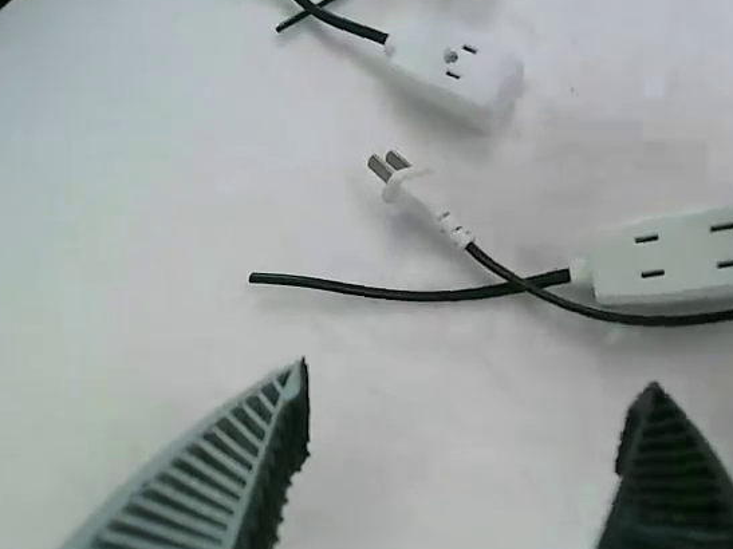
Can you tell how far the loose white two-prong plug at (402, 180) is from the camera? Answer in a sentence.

The camera sees the loose white two-prong plug at (402, 180) at a depth of 23.6 cm.

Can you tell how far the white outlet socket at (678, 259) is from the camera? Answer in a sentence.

The camera sees the white outlet socket at (678, 259) at a depth of 19.7 cm.

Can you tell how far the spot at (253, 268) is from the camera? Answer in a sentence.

The camera sees the spot at (253, 268) at a depth of 27.2 cm.

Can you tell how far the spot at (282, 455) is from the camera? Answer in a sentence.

The camera sees the spot at (282, 455) at a depth of 10.3 cm.

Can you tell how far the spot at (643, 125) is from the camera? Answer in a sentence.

The camera sees the spot at (643, 125) at a depth of 22.9 cm.

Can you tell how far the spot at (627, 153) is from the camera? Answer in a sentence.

The camera sees the spot at (627, 153) at a depth of 22.9 cm.

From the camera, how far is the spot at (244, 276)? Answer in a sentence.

Seen from the camera, the spot at (244, 276) lies at a depth of 27.3 cm.

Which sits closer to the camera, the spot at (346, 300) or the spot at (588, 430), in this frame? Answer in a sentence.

Comparing the spot at (346, 300) and the spot at (588, 430), the smaller distance from the camera belongs to the spot at (588, 430).

